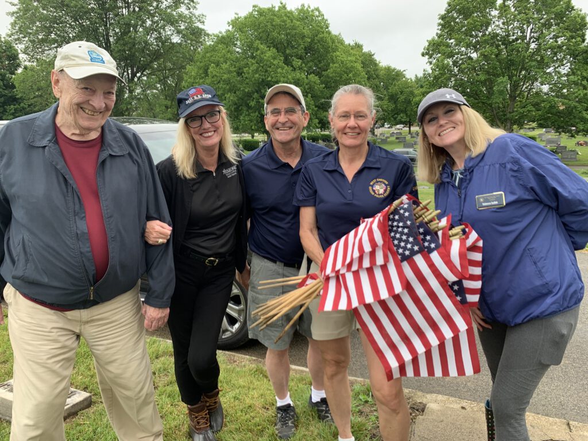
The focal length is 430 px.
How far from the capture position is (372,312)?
6.88 ft

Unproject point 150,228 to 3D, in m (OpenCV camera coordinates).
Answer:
(-0.78, 0.05, 2.37)

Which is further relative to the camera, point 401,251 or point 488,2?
point 488,2

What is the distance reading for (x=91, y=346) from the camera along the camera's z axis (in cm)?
235

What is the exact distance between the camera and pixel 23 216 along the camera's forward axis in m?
2.03

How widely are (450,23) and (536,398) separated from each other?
29.1 meters

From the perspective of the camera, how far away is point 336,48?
101ft

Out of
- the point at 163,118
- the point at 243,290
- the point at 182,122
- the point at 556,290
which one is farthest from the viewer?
the point at 163,118

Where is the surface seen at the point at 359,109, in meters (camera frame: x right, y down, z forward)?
(0.37, -0.62, 2.44)

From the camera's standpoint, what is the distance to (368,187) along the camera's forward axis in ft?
7.90

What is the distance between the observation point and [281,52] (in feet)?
97.6

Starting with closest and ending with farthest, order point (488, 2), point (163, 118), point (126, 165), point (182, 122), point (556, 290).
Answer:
point (556, 290), point (126, 165), point (182, 122), point (488, 2), point (163, 118)

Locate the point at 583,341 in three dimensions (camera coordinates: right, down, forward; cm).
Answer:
(267, 112, 400)

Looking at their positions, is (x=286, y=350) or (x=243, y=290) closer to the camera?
(x=286, y=350)

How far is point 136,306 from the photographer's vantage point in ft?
8.21

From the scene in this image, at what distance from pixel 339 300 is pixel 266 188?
1.08 meters

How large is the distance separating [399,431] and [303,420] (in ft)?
2.91

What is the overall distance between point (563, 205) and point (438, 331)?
2.63 feet

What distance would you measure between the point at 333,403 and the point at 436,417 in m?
0.72

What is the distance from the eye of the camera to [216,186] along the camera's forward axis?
9.04ft

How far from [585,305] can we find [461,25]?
88.5 feet

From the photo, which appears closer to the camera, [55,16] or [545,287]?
[545,287]

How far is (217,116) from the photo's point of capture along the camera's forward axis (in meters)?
2.77
